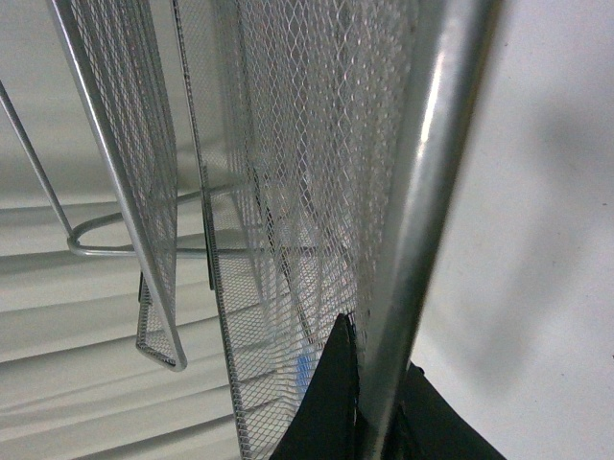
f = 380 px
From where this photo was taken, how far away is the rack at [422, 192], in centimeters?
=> 5.6 centimeters.
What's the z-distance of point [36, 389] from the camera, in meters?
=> 0.579 meters.
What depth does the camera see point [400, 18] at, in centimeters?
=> 6.9 centimeters.
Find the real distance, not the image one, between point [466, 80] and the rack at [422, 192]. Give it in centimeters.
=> 1.6 centimeters.
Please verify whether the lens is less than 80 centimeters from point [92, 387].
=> Yes.
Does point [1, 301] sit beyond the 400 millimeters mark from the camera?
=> Yes.
